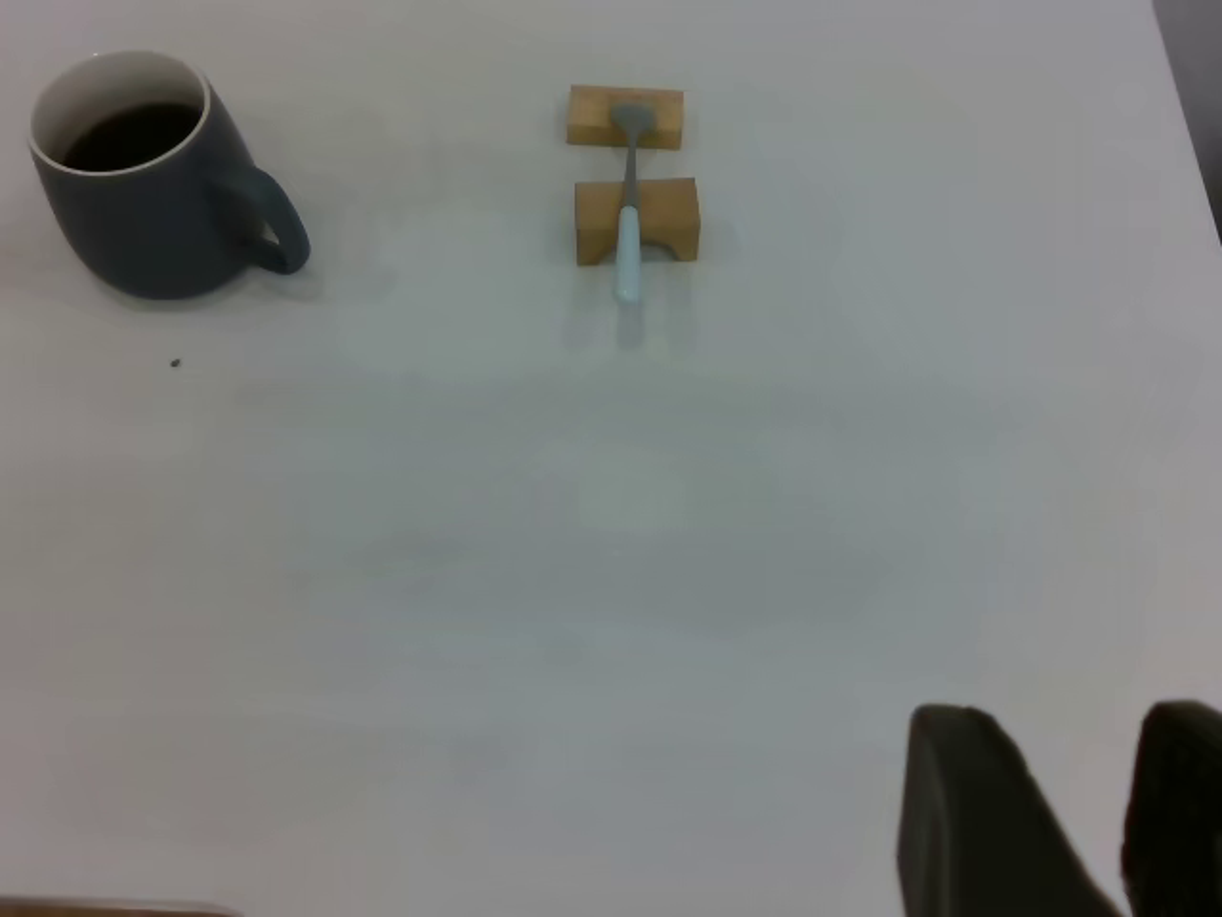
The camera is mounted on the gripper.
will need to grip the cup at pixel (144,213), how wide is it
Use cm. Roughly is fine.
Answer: roughly 10cm
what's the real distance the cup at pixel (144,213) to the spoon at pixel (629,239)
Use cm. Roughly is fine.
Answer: roughly 22cm
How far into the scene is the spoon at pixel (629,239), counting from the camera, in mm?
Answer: roughly 556mm
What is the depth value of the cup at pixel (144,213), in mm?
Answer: roughly 517mm
